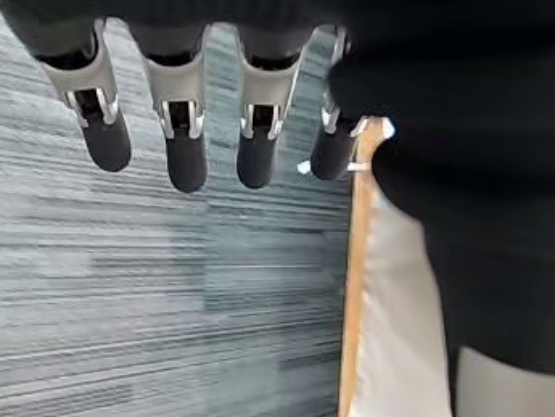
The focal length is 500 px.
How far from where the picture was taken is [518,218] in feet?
0.186

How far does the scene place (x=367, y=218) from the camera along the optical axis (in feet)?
1.786

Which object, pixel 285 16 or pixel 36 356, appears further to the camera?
pixel 36 356

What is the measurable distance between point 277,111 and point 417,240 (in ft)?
1.227

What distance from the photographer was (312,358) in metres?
0.904

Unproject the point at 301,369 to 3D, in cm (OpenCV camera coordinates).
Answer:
(4.4, 29.2, 88.2)

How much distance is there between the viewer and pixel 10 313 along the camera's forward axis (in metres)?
0.555

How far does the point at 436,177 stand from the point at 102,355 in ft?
2.110

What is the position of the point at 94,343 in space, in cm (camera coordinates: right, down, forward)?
(-23.6, 17.3, 61.9)

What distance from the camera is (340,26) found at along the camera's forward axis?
70mm

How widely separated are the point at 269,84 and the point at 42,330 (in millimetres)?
542

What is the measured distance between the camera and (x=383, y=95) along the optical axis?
0.065m

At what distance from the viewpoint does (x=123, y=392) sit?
0.640 m

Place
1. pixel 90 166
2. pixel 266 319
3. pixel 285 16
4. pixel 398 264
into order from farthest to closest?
pixel 266 319 > pixel 90 166 > pixel 398 264 > pixel 285 16

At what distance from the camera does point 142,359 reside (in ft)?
2.175

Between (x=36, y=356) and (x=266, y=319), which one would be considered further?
(x=266, y=319)

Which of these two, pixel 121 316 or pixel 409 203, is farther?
pixel 121 316

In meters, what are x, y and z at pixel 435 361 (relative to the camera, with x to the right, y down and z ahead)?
(0.153, 0.148, 0.478)

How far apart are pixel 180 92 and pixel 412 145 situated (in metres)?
0.099

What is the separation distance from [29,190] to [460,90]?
60.8 cm

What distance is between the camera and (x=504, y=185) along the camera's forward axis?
5.7 centimetres

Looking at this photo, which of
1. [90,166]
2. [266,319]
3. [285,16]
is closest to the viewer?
[285,16]

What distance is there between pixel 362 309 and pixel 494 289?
489 millimetres
